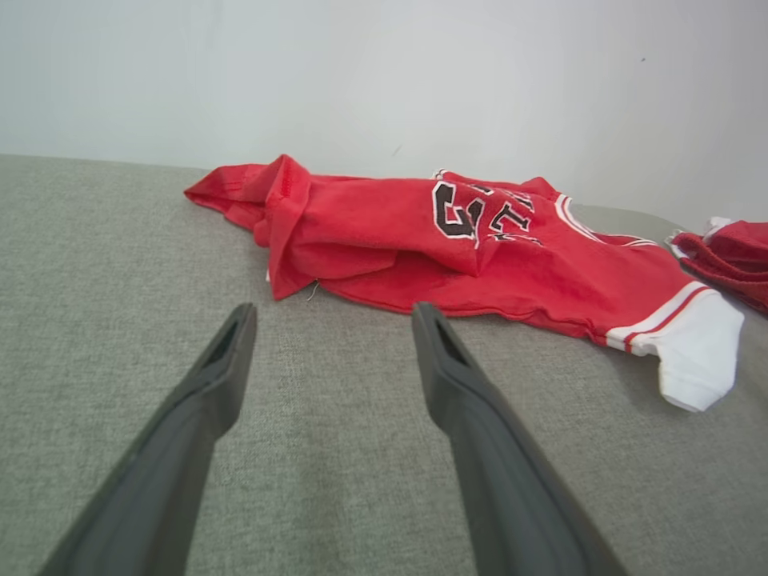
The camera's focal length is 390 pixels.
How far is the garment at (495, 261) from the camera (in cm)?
25.9
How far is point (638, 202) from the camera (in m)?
0.751
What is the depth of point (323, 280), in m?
0.224
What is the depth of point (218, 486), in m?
0.143
